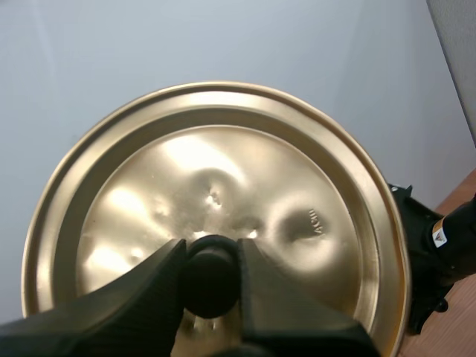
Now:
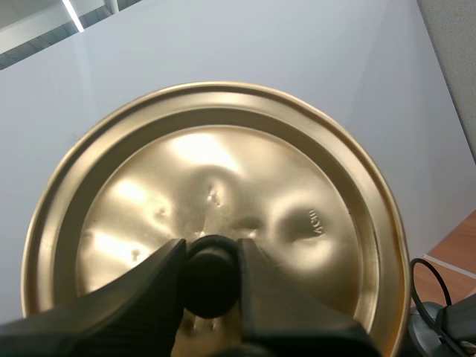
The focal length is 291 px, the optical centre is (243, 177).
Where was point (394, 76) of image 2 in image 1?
[385, 25]
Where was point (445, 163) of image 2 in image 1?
[435, 120]
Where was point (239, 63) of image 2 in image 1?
[211, 12]
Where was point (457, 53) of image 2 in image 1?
out of view
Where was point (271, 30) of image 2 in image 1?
out of view
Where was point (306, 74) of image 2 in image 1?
[288, 24]
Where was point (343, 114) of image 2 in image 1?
[331, 71]
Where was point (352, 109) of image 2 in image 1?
[341, 64]
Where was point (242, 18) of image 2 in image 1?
out of view
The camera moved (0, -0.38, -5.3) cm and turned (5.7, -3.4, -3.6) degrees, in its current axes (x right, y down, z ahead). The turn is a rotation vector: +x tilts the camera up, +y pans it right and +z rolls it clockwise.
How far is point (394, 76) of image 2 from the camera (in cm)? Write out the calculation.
In image 1: (385, 25)
Lens distortion: small
Without the rotation = (385, 25) rotated by (-5.7, 3.4, 3.6) degrees = (408, 65)
Shift in x = 408 - 394 = 14 px
Pixels from centre = 408 - 243 = 165 px
Depth = (focal length × move right - pixels from centre × move ahead) / shift = (291 × 0 - 165 × (-5.3)) / 14 = (0 - (-874.5)) / 14 = 874.5 / 14 = 62.5 cm
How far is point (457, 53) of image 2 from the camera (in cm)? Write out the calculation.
In image 1: out of view, so can't triangulate
Estimated depth ≈ 63.1 cm
